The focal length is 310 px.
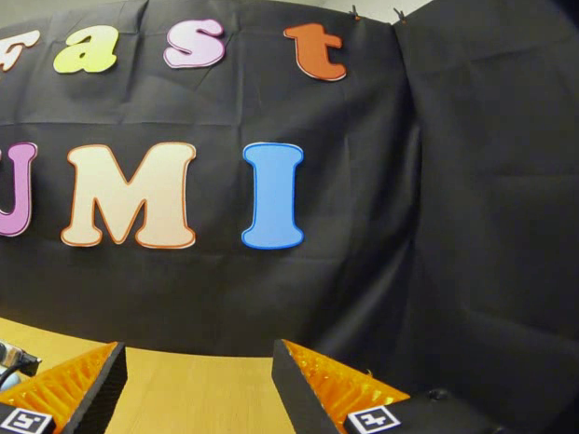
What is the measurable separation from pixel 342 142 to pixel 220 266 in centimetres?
53.7

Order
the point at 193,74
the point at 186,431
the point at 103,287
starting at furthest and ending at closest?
the point at 193,74 > the point at 103,287 > the point at 186,431

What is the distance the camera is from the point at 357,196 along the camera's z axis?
2.817 feet

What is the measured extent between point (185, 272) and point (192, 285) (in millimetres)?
45

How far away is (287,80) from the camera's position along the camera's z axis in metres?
0.847

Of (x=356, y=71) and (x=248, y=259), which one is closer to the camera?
(x=248, y=259)

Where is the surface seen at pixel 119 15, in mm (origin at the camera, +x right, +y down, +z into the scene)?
(-535, -862, 722)

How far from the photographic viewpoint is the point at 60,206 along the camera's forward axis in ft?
2.087

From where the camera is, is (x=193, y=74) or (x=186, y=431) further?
(x=193, y=74)

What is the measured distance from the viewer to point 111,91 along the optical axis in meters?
0.704

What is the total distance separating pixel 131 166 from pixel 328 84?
2.194 ft

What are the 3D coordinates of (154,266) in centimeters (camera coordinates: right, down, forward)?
(-34.9, 15.1, 71.6)

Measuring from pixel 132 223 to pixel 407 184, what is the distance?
2.714ft

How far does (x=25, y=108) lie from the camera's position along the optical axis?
23.87 inches

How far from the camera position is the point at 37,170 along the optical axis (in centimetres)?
61.6

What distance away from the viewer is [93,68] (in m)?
0.689

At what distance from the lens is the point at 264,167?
0.802 m

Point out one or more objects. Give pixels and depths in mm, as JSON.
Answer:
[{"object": "black cloth wall", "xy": [444, 204], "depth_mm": 827}]
